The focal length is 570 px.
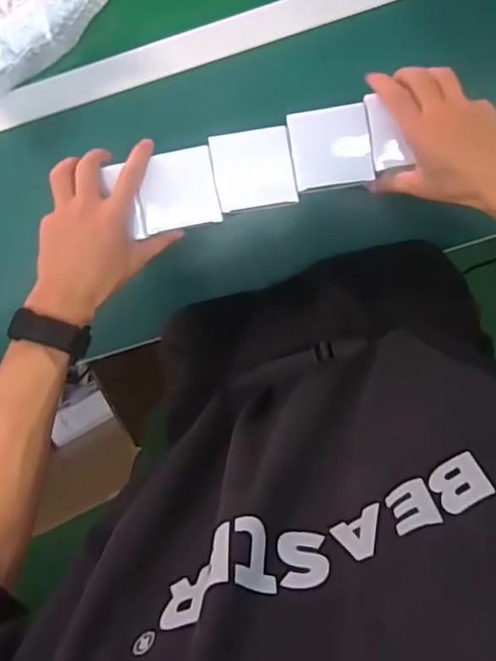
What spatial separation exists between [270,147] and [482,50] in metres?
0.369

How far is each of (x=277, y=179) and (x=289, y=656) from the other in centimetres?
36.6

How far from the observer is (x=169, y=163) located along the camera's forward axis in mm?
518

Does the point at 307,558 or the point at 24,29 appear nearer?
the point at 307,558

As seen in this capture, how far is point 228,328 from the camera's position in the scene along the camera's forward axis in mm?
599

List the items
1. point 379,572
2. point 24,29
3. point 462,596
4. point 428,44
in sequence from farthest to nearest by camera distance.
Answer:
1. point 428,44
2. point 24,29
3. point 379,572
4. point 462,596

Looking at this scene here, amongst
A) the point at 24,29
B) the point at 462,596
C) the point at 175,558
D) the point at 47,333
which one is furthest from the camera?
the point at 24,29

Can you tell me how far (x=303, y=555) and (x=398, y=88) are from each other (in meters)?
0.366

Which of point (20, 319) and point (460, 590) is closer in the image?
point (460, 590)

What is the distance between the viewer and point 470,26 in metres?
0.645

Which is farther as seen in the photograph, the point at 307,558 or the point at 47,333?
the point at 47,333

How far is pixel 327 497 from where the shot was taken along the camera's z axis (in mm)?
323

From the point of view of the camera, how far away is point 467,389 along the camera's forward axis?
33.0 centimetres

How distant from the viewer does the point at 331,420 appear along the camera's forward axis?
371mm

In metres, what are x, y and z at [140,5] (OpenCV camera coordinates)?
(-0.151, -0.450, 0.740)

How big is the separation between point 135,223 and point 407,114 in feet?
0.859

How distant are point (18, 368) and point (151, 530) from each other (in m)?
0.196

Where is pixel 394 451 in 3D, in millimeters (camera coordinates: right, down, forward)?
(82, 65, 330)

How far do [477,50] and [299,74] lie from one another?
23.6 cm

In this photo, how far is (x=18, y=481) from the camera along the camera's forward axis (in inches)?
17.40

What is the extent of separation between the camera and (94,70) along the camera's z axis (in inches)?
25.76

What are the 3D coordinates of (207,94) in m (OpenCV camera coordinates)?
(-0.056, -0.320, 0.738)

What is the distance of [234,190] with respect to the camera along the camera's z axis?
0.507m
